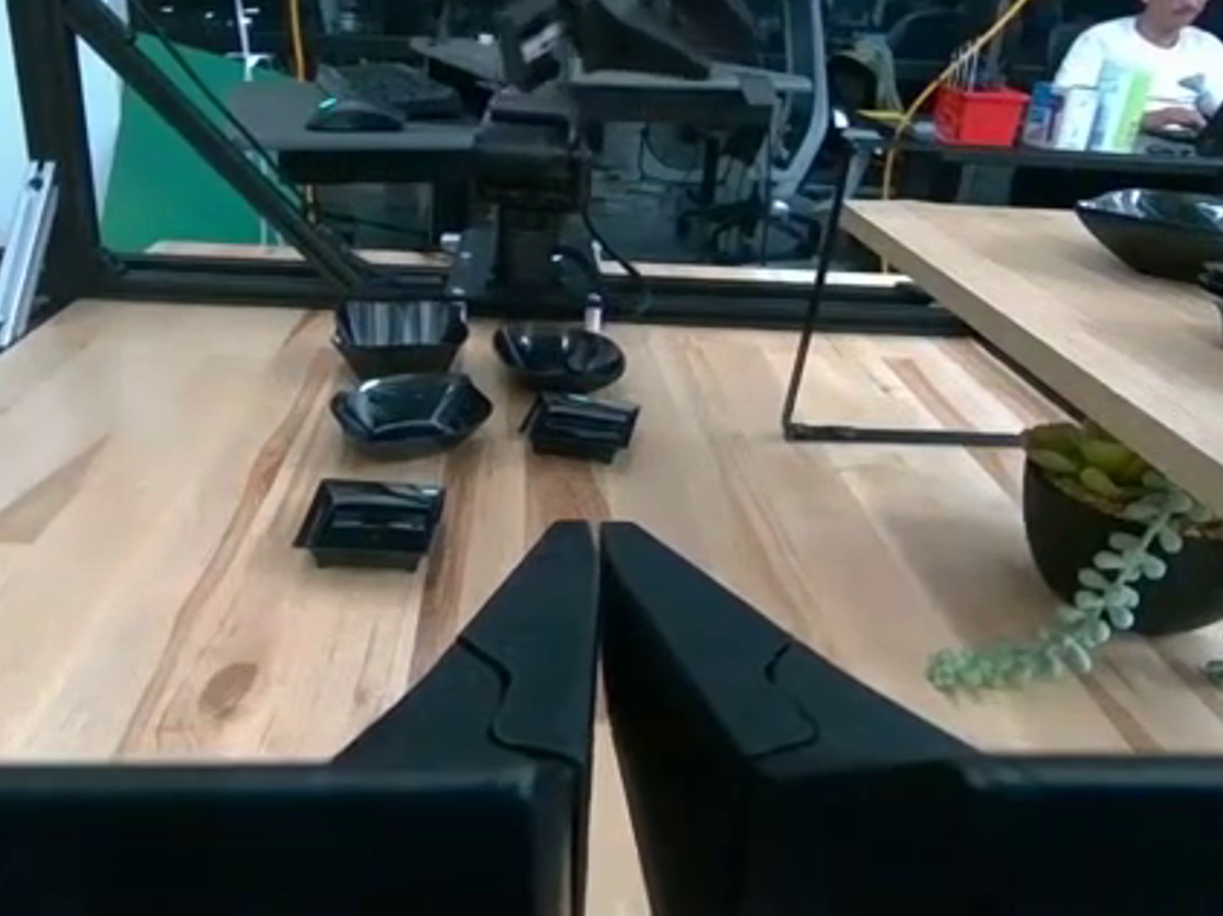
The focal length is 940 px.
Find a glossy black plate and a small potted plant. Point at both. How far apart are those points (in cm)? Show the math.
Glossy black plate: at (412, 418), depth ≈ 51.0 cm
Small potted plant: at (1151, 569), depth ≈ 35.5 cm
Gap in the image plane ≈ 30.3 cm
Depth gap = 51.0 − 35.5 = 15.5 cm
Straight-line distance = √(gap in the image plane² + depth gap²) = √(30.3² + 15.5²) = 34.0 cm
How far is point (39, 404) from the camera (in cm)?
56.1
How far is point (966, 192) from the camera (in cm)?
249.4
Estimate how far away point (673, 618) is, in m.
0.078
